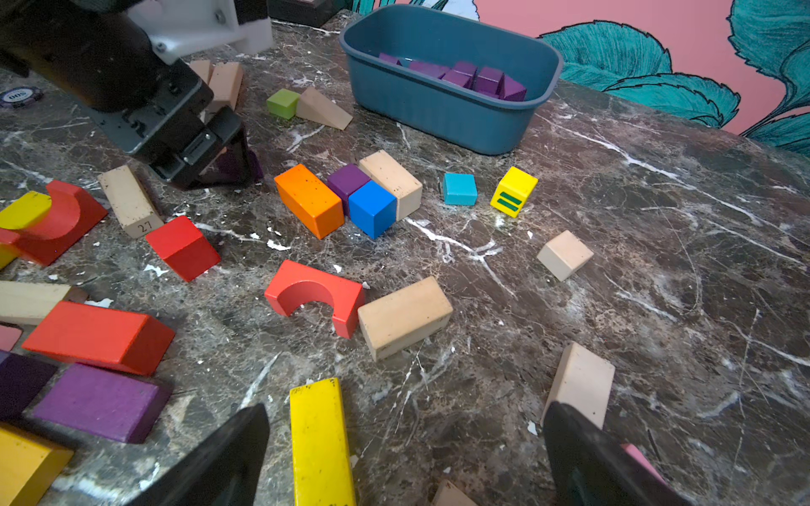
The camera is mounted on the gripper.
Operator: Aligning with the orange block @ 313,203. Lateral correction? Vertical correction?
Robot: The alignment correction needed for the orange block @ 313,203 in the gripper frame is 7.6 centimeters to the left and 2.1 centimeters up.
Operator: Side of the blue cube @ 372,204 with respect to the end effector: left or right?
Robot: Compared with the jaws, the blue cube @ 372,204 is off to the left.
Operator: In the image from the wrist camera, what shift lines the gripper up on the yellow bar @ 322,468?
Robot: The alignment correction needed for the yellow bar @ 322,468 in the gripper frame is 4.4 centimeters to the left and 7.6 centimeters down.
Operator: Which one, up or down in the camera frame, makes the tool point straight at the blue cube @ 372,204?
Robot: In the wrist camera frame, the gripper points at the blue cube @ 372,204 by going up.
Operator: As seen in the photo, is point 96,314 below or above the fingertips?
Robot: Point 96,314 appears above the fingertips in the photo.
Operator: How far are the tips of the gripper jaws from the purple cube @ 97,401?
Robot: Measured at the fingertips, my distance to the purple cube @ 97,401 is 19.3 centimeters.
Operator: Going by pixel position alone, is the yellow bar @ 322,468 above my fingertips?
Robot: No.
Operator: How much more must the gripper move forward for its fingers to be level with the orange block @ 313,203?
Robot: Measured along the approach axis, the fingertips are short of the orange block @ 313,203 by 17.1 centimeters.
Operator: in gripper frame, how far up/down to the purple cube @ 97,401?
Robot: In the end effector's frame, the vertical correction needed to align with the purple cube @ 97,401 is 5.4 centimeters down.
